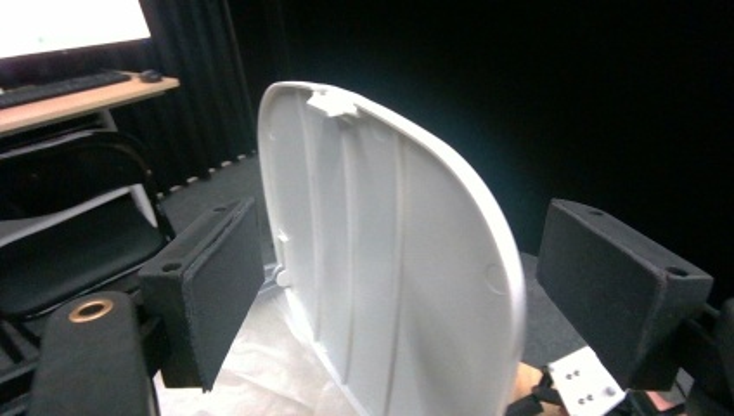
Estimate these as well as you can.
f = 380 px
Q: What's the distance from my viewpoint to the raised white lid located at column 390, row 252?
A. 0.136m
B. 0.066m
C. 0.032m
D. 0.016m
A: A. 0.136m
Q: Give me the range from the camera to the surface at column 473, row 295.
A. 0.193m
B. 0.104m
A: B. 0.104m
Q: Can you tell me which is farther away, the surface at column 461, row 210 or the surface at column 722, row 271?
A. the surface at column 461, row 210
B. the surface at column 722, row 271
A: B. the surface at column 722, row 271
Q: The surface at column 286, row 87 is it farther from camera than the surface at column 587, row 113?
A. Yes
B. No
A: B. No
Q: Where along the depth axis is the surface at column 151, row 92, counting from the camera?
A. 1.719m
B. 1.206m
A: B. 1.206m
